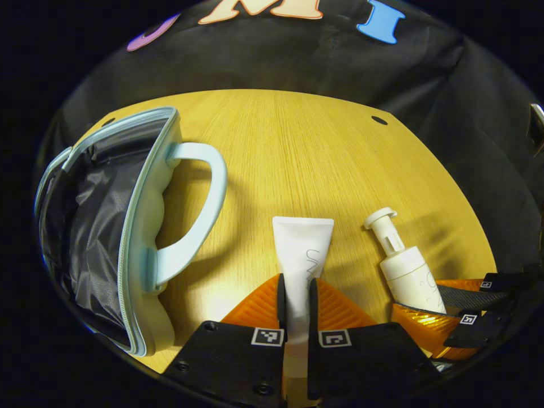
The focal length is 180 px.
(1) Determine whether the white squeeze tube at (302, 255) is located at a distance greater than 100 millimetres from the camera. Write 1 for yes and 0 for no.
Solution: 1
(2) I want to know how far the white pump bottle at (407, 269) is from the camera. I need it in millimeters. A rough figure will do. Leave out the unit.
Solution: 127
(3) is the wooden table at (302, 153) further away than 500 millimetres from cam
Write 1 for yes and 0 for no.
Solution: 0
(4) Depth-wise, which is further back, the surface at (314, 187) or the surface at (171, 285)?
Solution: surface at (314, 187)
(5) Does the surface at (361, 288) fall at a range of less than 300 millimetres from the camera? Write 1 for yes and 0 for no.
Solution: 1
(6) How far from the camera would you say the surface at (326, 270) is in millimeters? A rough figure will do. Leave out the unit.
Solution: 160
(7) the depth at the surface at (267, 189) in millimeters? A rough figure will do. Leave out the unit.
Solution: 215
